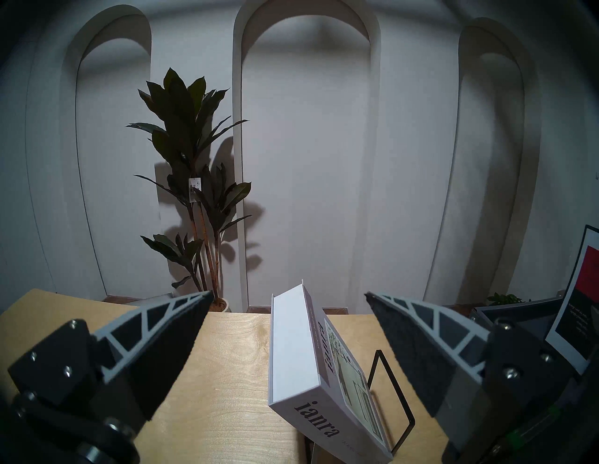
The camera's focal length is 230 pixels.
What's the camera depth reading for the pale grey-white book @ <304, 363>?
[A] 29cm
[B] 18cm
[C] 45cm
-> [B] 18cm
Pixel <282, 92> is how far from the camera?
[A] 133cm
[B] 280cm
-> [A] 133cm
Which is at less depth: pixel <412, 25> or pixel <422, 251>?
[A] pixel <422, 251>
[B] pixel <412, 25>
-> [B] pixel <412, 25>
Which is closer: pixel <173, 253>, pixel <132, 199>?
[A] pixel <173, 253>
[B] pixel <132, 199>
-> [A] pixel <173, 253>
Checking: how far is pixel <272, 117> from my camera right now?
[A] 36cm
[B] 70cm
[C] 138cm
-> [C] 138cm
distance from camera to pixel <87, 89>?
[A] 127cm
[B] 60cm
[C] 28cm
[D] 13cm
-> [A] 127cm
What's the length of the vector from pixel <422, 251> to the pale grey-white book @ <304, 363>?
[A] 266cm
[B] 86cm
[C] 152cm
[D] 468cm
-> [C] 152cm
